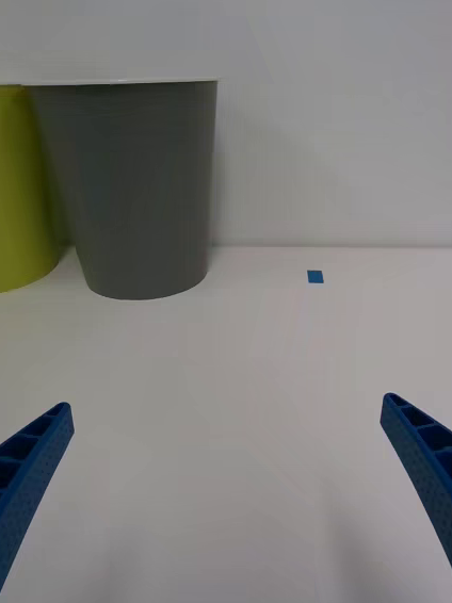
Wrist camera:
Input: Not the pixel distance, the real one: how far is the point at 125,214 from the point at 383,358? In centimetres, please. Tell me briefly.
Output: I get 29 centimeters.
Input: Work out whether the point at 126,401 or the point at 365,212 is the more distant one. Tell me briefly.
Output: I think the point at 365,212.
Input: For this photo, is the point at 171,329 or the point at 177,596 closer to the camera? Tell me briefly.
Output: The point at 177,596, it seems.
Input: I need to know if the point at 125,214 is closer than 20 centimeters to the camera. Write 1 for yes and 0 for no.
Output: 0
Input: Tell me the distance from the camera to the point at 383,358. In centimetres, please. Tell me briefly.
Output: About 38 centimeters from the camera.
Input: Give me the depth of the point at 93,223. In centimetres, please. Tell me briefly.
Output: Roughly 44 centimeters.
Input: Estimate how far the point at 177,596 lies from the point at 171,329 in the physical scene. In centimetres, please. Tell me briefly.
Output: About 25 centimeters.
